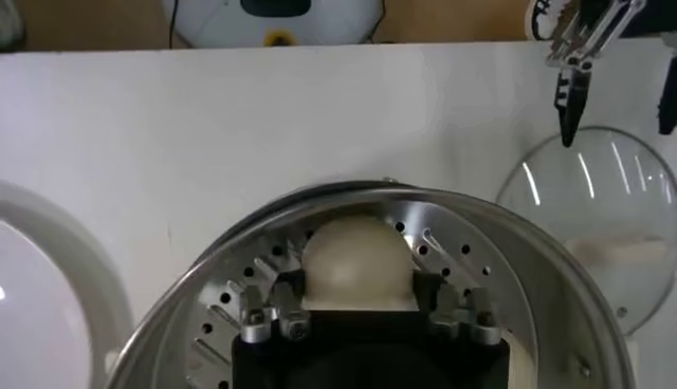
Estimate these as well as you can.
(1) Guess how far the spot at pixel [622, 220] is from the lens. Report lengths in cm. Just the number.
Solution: 44.7
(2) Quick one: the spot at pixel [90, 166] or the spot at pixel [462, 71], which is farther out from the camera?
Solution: spot at pixel [462, 71]
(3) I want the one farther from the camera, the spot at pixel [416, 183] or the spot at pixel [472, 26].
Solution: spot at pixel [472, 26]
